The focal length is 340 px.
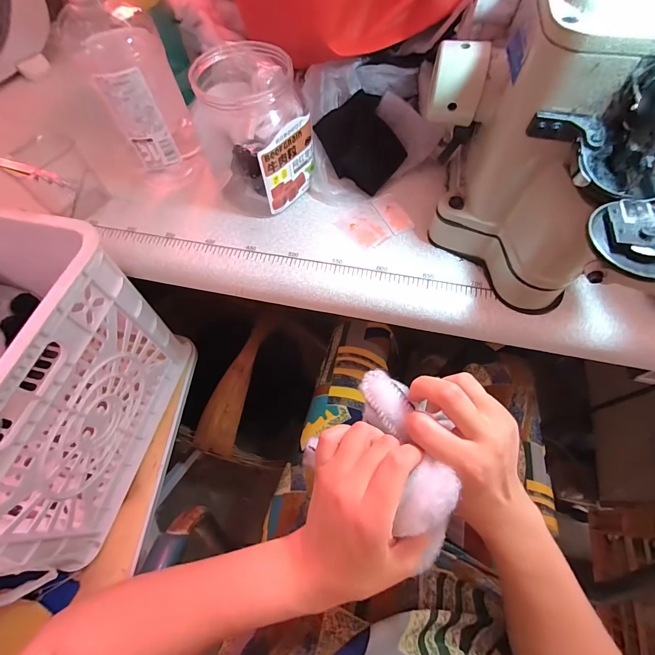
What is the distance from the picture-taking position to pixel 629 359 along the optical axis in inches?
13.76

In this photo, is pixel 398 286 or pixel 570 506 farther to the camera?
pixel 570 506

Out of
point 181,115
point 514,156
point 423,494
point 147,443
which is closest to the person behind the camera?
point 423,494

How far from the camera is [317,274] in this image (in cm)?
37.9

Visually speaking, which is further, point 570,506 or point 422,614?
point 570,506

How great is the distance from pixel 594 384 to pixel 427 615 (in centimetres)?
96.3

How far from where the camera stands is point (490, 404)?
0.819 feet

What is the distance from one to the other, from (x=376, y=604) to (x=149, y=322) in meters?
0.415

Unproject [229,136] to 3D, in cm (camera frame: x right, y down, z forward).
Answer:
(-11.3, -21.9, 39.2)

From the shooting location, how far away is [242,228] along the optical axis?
40.7 cm

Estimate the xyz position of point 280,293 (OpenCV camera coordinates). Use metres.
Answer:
(-0.053, -0.039, 0.386)

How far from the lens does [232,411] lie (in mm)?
661

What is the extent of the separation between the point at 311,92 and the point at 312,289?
0.789 feet

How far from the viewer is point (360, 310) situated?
37.9 cm

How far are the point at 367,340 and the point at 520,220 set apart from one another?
0.935ft

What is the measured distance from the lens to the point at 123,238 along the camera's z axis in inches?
16.10

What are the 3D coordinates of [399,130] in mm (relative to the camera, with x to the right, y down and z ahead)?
(87, -237, 411)

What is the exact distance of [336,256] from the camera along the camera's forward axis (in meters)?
0.385

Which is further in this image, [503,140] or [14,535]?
[14,535]

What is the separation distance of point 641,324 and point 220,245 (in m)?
0.454

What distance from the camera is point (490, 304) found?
0.356m

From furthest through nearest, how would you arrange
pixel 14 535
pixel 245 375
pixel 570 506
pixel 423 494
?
pixel 570 506 > pixel 245 375 > pixel 14 535 > pixel 423 494

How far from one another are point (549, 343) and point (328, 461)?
0.878 ft
